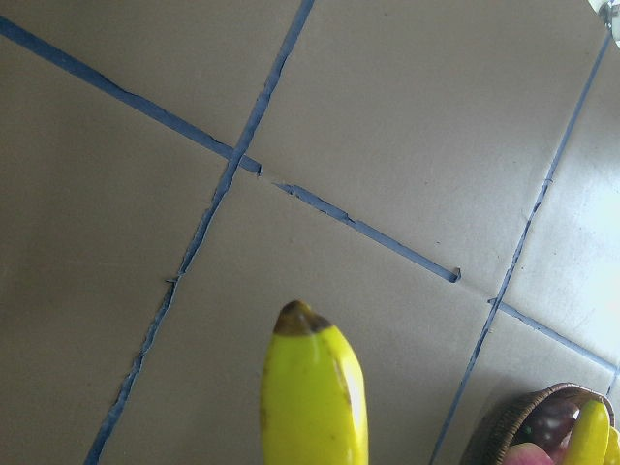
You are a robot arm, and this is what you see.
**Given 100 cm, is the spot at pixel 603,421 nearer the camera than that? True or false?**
True.

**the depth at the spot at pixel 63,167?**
Roughly 30.2 cm.

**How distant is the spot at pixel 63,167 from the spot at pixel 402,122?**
Roughly 30.1 cm.

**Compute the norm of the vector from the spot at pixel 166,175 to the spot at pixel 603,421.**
Roughly 61.7 cm.

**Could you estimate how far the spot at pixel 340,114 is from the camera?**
Roughly 40.7 cm.

